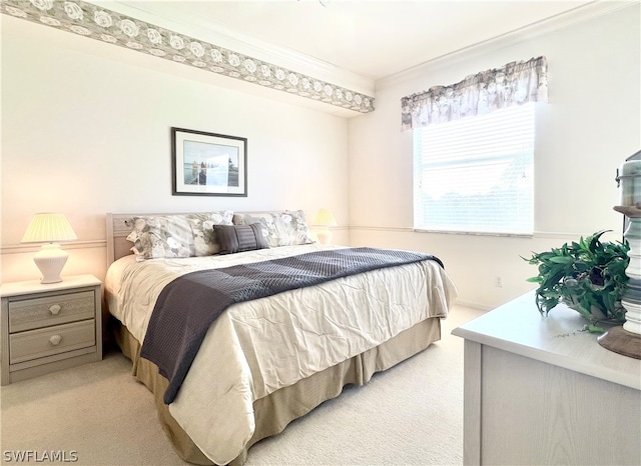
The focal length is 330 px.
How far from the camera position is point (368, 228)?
4.76 metres

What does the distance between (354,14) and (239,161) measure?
6.13ft

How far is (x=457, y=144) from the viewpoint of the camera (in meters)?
3.78

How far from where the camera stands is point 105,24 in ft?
8.26

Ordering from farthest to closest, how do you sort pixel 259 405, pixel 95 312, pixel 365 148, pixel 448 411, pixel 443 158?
pixel 365 148
pixel 443 158
pixel 95 312
pixel 448 411
pixel 259 405

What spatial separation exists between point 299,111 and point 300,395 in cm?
360

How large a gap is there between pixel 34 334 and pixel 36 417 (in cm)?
66

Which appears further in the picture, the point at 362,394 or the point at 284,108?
the point at 284,108

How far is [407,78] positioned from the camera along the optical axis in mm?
4121

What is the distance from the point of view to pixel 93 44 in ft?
8.82

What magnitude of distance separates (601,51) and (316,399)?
11.7ft

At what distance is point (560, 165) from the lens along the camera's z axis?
3.07 metres

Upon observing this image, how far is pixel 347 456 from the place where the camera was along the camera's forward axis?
5.04 feet

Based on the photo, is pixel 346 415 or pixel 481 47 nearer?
pixel 346 415

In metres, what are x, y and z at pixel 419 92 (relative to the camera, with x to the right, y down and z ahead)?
(1.18, -1.69, 4.00)

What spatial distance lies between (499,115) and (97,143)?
12.6 ft

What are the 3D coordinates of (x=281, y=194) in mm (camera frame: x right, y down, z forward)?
(-491, -491, 4242)

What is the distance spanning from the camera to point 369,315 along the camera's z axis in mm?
2084

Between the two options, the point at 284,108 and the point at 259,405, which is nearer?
the point at 259,405

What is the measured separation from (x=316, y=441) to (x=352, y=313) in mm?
676

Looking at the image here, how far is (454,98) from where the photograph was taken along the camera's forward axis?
3.67m

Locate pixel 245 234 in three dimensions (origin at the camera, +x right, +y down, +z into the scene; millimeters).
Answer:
(-681, 14, 3041)

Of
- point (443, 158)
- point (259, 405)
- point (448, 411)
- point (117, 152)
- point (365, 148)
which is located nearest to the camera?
point (259, 405)
